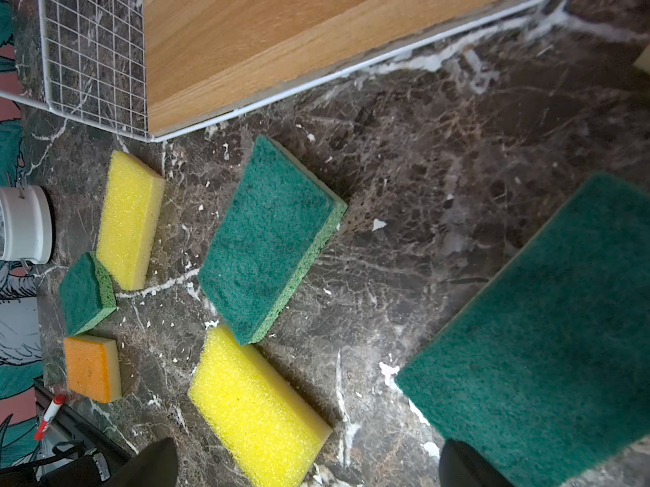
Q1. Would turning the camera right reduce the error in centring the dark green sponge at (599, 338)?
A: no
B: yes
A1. B

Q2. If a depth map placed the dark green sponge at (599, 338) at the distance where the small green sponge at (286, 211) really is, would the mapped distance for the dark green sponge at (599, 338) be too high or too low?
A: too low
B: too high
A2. B

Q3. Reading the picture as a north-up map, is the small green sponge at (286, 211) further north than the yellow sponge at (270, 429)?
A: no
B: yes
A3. B

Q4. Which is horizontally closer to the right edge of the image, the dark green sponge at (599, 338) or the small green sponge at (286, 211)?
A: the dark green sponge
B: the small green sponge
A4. A

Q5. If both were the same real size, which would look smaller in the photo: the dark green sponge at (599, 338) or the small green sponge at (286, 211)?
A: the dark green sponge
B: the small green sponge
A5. B

